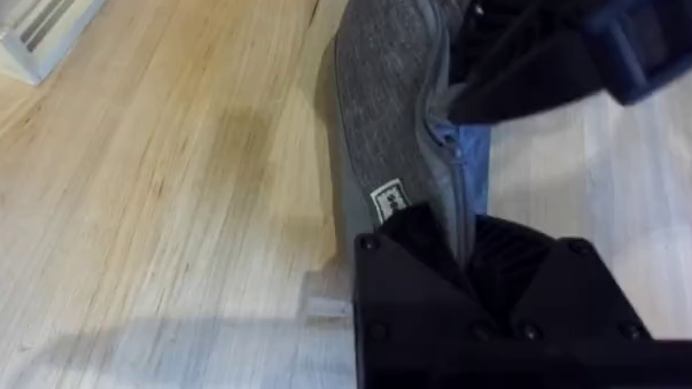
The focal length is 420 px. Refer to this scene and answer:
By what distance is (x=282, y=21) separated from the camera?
314mm

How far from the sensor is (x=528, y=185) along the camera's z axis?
305 millimetres

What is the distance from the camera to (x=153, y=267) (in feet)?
0.76

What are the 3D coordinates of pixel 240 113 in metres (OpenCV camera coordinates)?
(-0.070, -0.054, 0.278)

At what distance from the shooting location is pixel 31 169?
0.24 metres

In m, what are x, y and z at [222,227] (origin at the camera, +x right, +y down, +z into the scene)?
(-0.074, 0.020, 0.248)

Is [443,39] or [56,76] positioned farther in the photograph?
[56,76]

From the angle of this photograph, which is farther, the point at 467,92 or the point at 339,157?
the point at 339,157

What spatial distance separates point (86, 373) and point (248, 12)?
253 mm

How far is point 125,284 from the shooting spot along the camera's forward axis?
0.744 ft

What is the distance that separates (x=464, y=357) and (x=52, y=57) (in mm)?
289

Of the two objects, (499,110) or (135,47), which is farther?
(135,47)

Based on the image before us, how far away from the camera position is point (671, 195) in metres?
0.33

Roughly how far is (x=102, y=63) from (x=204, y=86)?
6.5cm

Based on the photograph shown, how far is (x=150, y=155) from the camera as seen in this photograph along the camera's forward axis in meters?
0.26

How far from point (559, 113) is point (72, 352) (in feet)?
1.20

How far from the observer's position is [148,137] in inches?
10.22

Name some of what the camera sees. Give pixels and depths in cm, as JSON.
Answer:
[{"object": "bag", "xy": [389, 113], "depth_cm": 20.8}]
